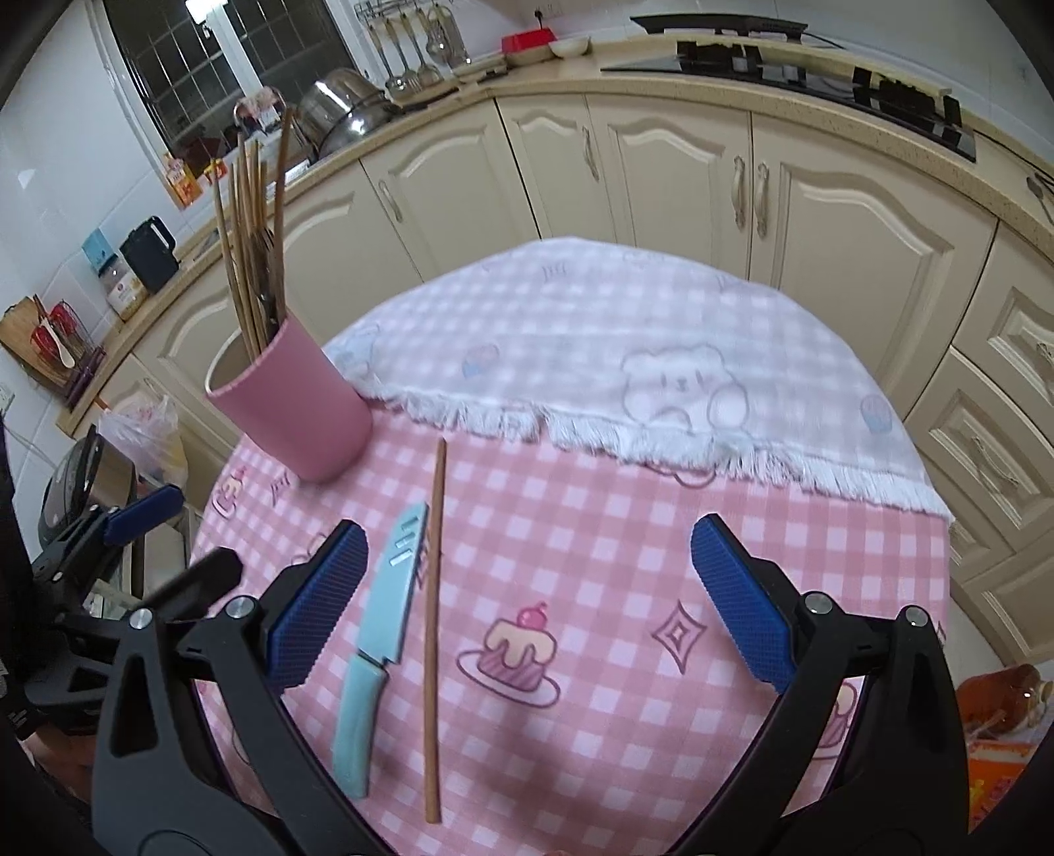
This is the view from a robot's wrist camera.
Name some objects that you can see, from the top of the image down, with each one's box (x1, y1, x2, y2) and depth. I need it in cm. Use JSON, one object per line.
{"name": "metal ladle", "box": [401, 11, 443, 88], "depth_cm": 118.9}
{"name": "metal ladle", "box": [385, 18, 422, 94], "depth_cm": 117.4}
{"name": "stainless steel pot", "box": [297, 68, 395, 152], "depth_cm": 88.7}
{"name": "stainless steel pot", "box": [316, 98, 402, 159], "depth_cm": 91.3}
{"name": "white checkered cloth", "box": [327, 238, 951, 520], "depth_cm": 25.8}
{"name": "pink cup", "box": [206, 315, 372, 483], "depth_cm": 22.2}
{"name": "light blue knife", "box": [332, 502, 428, 799], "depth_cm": 18.4}

